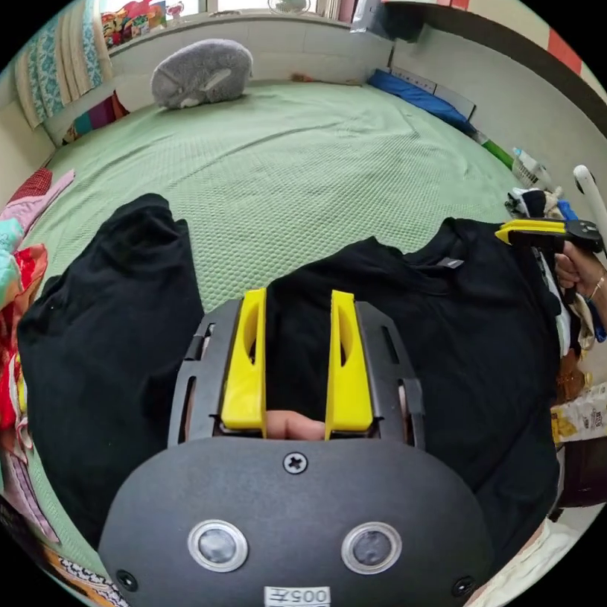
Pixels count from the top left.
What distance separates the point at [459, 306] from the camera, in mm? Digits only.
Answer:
249
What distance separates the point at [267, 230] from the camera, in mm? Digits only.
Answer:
266
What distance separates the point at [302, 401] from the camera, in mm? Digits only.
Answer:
187
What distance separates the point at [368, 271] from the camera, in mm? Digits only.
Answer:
239
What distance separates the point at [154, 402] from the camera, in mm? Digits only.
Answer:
146
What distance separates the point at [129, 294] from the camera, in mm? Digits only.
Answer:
184
